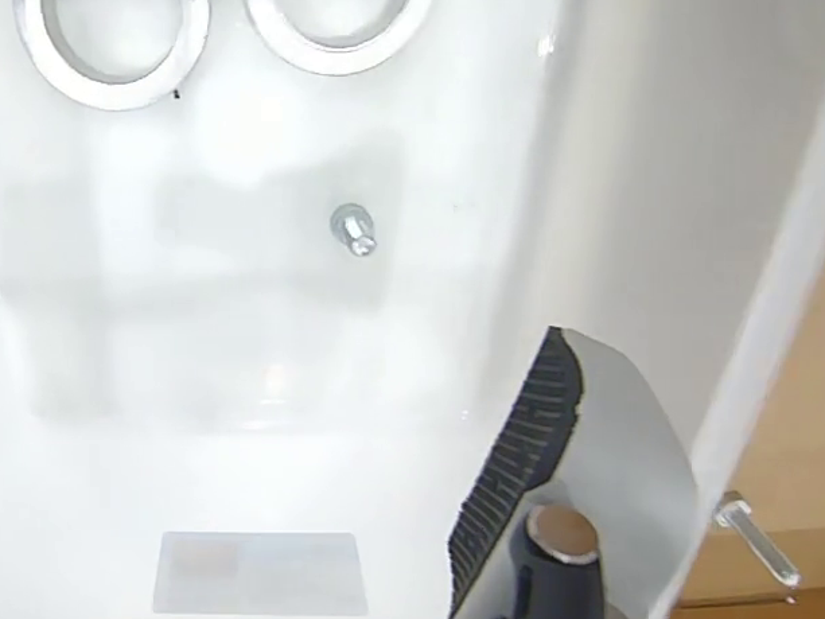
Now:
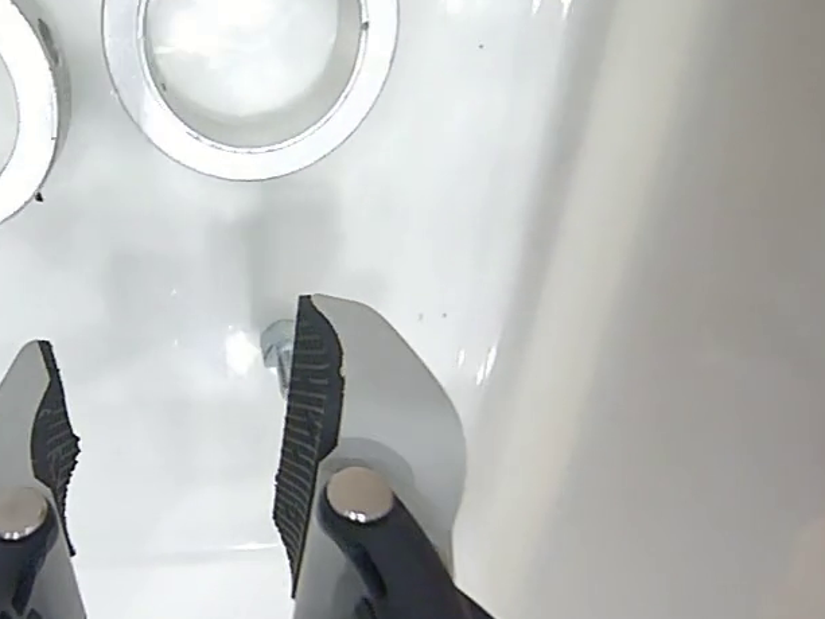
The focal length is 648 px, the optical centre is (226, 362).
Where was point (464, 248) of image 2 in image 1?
[489, 143]
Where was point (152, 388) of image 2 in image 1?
[246, 256]
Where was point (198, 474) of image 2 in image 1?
[275, 339]
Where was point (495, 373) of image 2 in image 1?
[515, 254]
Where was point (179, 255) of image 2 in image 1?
[277, 141]
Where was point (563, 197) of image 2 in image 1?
[563, 102]
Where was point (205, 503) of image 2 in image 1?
[278, 369]
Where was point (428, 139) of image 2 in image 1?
[462, 54]
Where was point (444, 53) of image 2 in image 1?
out of view
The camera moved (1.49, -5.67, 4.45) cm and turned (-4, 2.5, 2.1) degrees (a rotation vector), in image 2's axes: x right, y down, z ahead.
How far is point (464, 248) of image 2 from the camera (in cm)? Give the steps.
Same point in image 1: (489, 143)
Lens distortion: too large to triangulate
Depth ≈ 14.5 cm
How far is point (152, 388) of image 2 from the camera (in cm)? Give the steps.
Same point in image 1: (246, 256)
Lens distortion: small
Without the rotation = (246, 256) rotated by (4, -2.5, -2.1) degrees = (213, 209)
Parallax in y = 209 − 388 = -179 px
Pixels from centre = 209 − 362 = -153 px
Depth = (focal length × move down − pixels from centre × move ahead) ÷ parallax = (648 × (-5.67) − (-153) × 4.45) ÷ (-179) = (-3674.16 − (-680.85)) ÷ (-179) = -2993.31 ÷ (-179) = 16.7 cm
